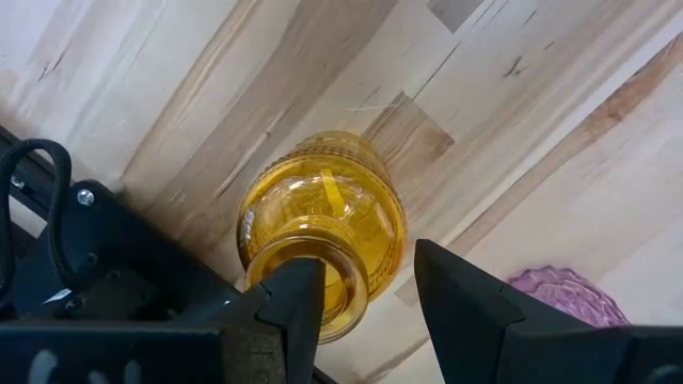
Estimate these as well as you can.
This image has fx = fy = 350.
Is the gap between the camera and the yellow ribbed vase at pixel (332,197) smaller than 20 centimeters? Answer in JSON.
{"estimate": true}
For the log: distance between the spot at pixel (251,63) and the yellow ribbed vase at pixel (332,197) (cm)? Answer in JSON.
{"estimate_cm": 11.5}
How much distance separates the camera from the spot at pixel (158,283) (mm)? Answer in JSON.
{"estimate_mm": 206}
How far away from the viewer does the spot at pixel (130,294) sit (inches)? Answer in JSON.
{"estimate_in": 7.3}
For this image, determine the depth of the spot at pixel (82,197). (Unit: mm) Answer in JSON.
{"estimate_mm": 197}
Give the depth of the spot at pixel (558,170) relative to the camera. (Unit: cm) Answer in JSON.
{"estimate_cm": 19.9}
